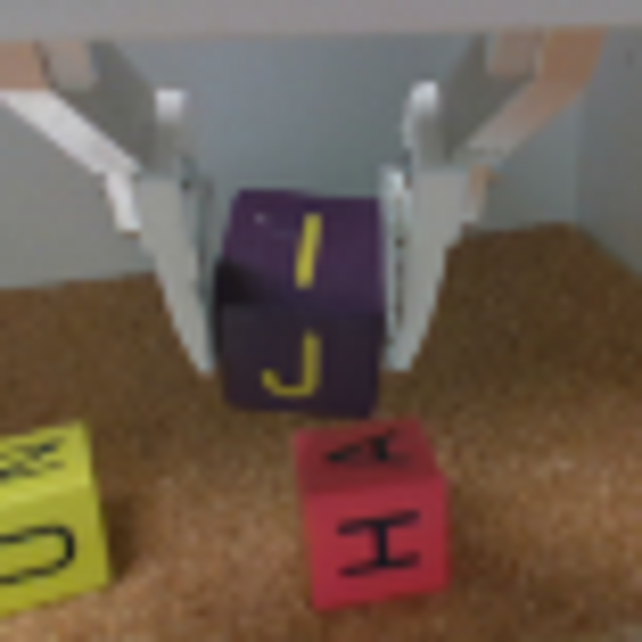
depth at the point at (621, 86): 0.406 m
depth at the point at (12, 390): 0.346 m
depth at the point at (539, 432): 0.287 m
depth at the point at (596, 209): 0.446 m
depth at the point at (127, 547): 0.250 m
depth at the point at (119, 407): 0.326 m
